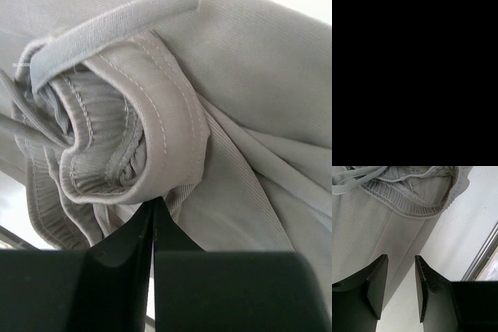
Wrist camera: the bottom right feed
Q: To grab the drawstring @ (365,179), do I steer left or right?
A: left
